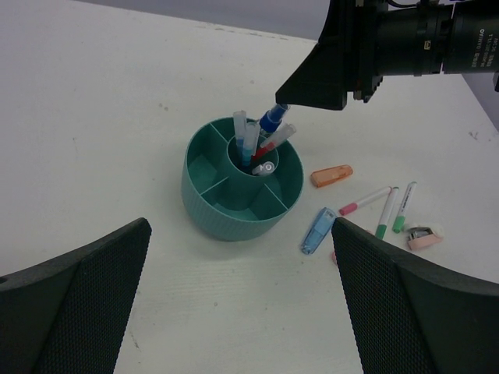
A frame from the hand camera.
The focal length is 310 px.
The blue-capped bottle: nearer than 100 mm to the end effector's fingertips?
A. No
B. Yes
A. No
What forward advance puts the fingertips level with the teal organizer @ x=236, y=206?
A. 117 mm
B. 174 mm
B. 174 mm
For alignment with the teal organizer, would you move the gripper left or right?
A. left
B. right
A. left
